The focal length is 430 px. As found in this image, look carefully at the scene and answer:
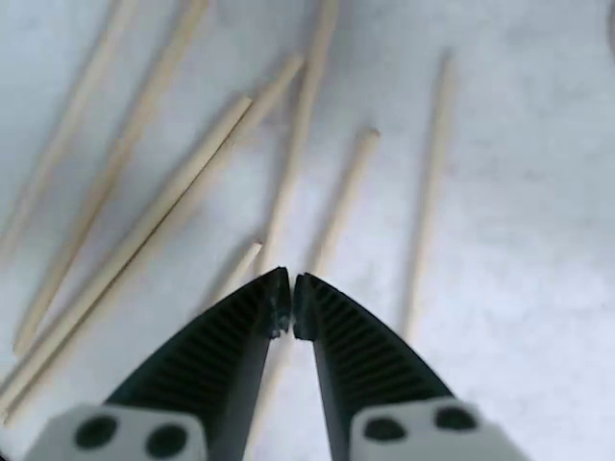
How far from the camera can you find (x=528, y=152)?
15.2 cm

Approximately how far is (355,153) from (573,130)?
2.98 inches

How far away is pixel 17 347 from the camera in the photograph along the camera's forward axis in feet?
0.560

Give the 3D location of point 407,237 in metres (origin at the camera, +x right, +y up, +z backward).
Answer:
(0.034, -0.003, -0.161)

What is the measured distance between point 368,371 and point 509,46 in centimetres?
11.4

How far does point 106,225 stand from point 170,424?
10.3 centimetres

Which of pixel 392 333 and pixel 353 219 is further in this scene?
pixel 353 219

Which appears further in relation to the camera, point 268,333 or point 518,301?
point 518,301

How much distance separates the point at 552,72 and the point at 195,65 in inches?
4.62

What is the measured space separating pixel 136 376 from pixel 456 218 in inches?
4.64

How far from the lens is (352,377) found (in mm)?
92

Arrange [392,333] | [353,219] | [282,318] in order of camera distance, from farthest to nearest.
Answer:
1. [353,219]
2. [282,318]
3. [392,333]

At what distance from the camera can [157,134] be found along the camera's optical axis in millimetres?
147

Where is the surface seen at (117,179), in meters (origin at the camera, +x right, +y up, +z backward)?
(-0.069, 0.018, -0.152)

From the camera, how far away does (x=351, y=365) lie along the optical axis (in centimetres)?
9.6

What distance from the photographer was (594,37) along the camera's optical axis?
0.464ft

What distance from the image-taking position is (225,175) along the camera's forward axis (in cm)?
15.2

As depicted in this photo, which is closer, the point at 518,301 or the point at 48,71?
the point at 48,71

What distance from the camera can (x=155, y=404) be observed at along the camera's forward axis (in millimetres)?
82

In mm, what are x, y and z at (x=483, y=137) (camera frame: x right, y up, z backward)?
(58, 32, -150)

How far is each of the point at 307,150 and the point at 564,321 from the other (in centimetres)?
12.3

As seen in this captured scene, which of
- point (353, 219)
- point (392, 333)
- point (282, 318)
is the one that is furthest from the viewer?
point (353, 219)

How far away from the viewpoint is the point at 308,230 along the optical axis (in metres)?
0.159
